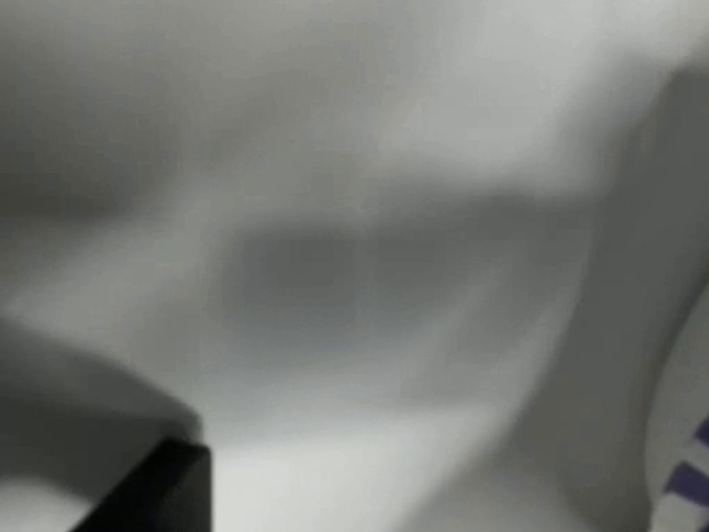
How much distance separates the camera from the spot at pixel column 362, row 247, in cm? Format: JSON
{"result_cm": 14}
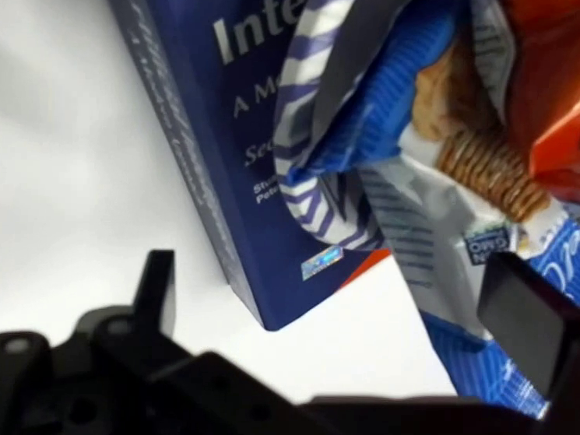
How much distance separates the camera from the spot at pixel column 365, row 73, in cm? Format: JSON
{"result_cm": 17}
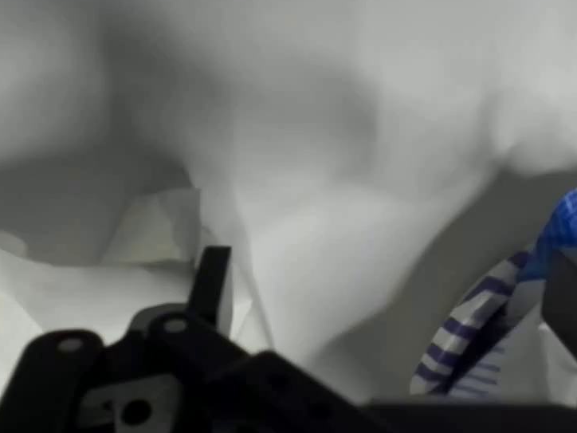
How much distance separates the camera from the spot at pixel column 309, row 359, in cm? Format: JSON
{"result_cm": 24}
